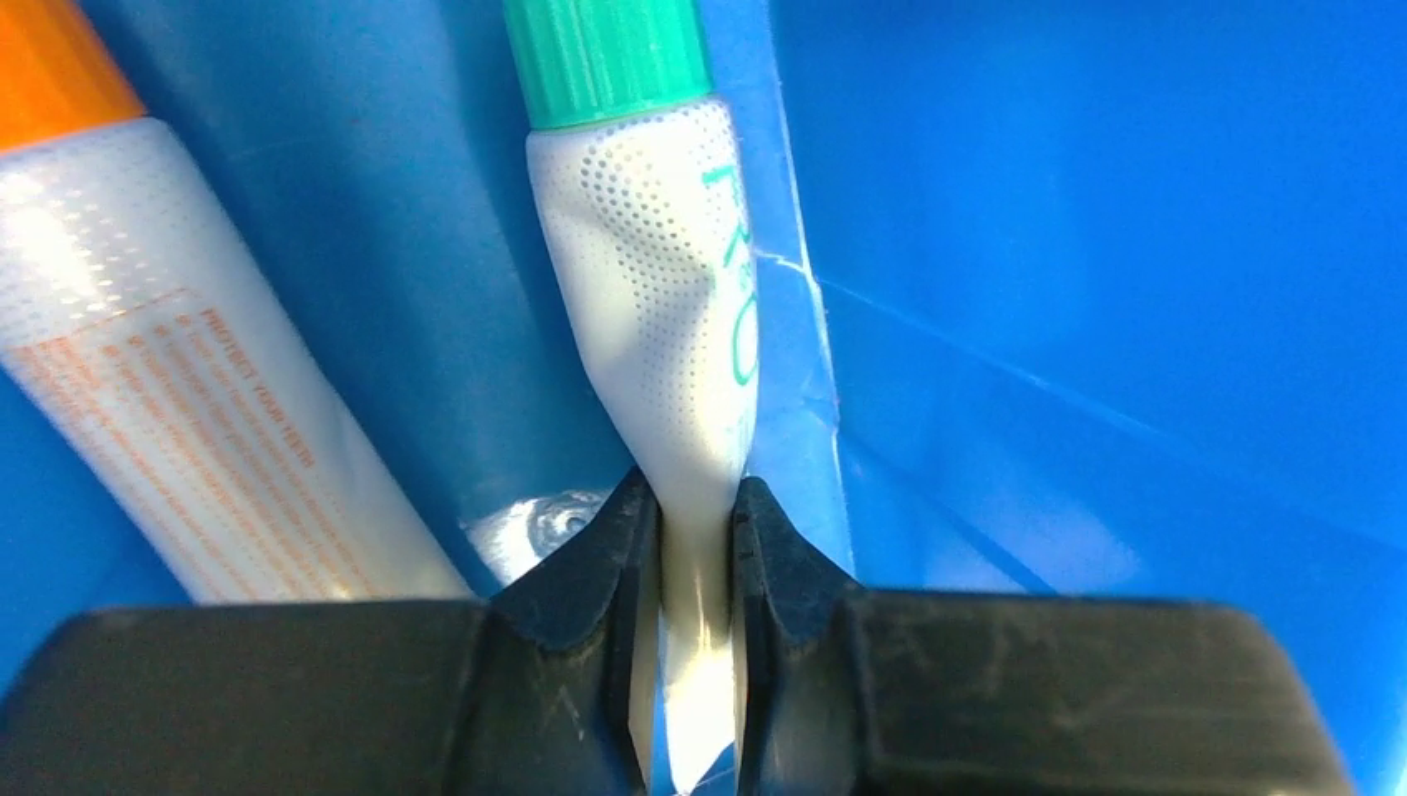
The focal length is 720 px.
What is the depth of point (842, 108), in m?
0.111
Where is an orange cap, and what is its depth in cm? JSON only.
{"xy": [65, 92], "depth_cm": 8.5}
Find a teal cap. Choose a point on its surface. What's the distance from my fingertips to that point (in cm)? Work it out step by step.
Where the fingertips would meet: pixel (691, 488), depth ≈ 14.9 cm
Teal cap: pixel (608, 53), depth ≈ 9.0 cm
Forward = object depth − fingertip depth = 9.0 − 14.9 = -5.9 cm
Right of the fingertips ≈ -1.0 cm
Down from the fingertips ≈ -6.2 cm
Total distance = √(forward² + right² + down²) = √((-5.9)² + (-1.0)² + (-6.2)²) = 8.6 cm
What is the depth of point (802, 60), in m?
0.117
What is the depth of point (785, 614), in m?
0.074
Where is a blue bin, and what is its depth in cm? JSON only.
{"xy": [1100, 181], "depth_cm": 7.1}
